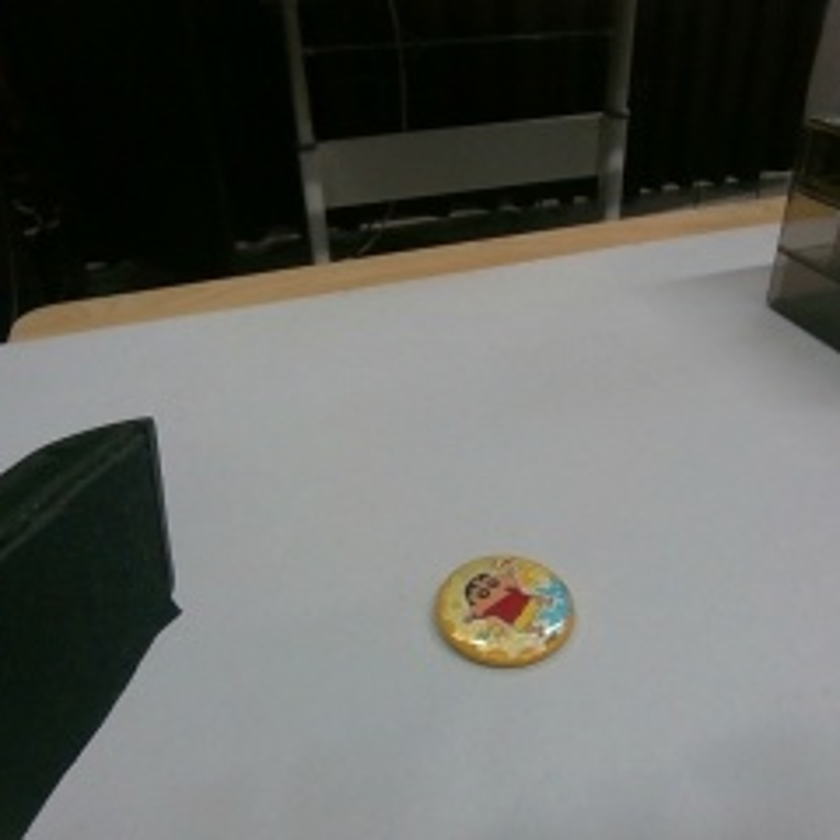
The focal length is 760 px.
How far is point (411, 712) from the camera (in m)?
0.22
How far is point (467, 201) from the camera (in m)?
2.35
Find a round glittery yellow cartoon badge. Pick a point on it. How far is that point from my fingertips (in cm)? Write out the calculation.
Where the fingertips would meet: pixel (533, 471), depth ≈ 11.4 cm
Round glittery yellow cartoon badge: pixel (502, 596), depth ≈ 24.6 cm
Ahead = object depth - fingertip depth = 24.6 - 11.4 = 13.2 cm
Right of the fingertips ≈ 0.1 cm
Down from the fingertips ≈ 4.9 cm
Straight-line distance = sqrt(ahead^2 + right^2 + down^2) = sqrt(13.2^2 + 0.1^2 + 4.9^2) = 14.1 cm
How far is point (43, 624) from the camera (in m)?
0.07
